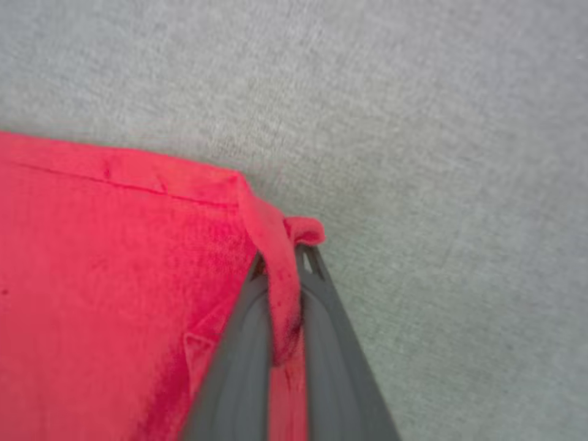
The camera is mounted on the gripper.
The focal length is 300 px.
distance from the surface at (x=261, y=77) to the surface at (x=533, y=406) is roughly 0.19 m
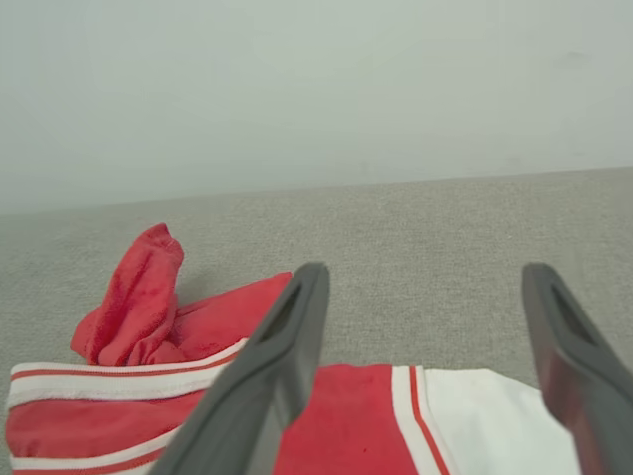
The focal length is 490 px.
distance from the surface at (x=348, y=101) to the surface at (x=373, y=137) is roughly 0.05 m
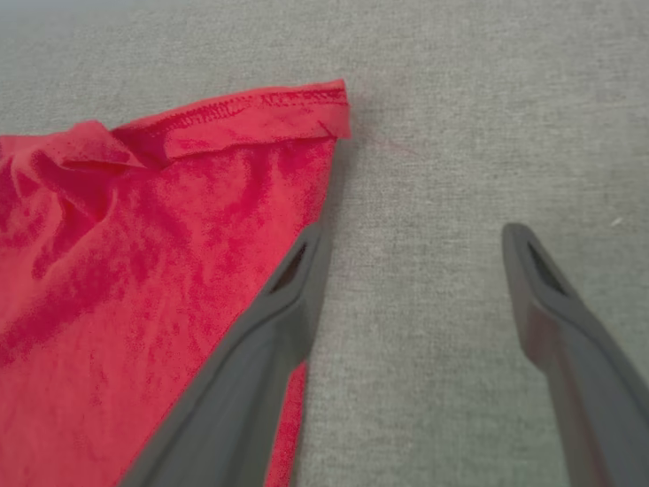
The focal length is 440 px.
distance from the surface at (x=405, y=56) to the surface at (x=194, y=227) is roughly 0.11 m
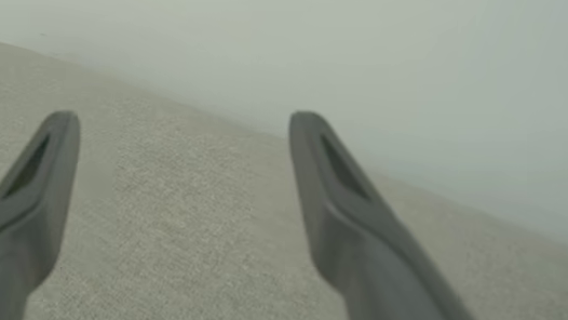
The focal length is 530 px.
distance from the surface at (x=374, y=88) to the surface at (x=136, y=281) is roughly 0.36 m
